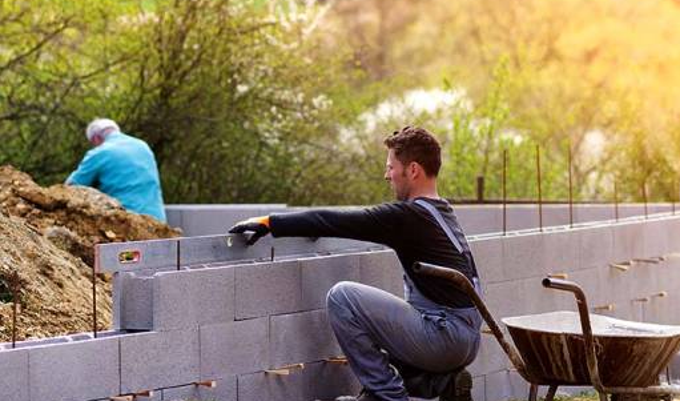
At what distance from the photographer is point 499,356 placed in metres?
8.11

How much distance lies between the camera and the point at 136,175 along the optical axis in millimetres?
10074

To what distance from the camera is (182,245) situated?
21.3 ft

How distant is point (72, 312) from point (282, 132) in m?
8.66

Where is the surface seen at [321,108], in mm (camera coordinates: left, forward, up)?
(214, 16219, 1057)

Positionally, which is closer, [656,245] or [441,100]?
[656,245]

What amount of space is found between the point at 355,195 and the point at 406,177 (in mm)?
9349

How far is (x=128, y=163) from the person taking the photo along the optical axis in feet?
33.0

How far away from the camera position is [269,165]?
1557cm

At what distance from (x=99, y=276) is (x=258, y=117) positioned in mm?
7365

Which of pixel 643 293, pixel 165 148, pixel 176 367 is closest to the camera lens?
pixel 176 367

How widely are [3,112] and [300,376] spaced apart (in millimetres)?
8230

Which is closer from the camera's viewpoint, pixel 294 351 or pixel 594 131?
pixel 294 351

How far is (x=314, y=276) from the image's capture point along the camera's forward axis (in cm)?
672

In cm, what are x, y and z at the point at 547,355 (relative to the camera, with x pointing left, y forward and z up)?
(-95, 639, -70)

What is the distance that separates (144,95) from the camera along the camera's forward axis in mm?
14807

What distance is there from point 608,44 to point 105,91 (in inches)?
1224

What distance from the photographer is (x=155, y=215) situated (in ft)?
33.5

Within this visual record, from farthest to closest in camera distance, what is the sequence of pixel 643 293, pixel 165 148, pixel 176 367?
pixel 165 148, pixel 643 293, pixel 176 367

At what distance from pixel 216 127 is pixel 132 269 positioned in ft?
28.6

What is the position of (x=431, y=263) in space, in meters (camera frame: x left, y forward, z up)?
(-0.42, 6.45, -0.29)

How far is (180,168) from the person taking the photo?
14.9 meters

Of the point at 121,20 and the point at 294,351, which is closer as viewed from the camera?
the point at 294,351
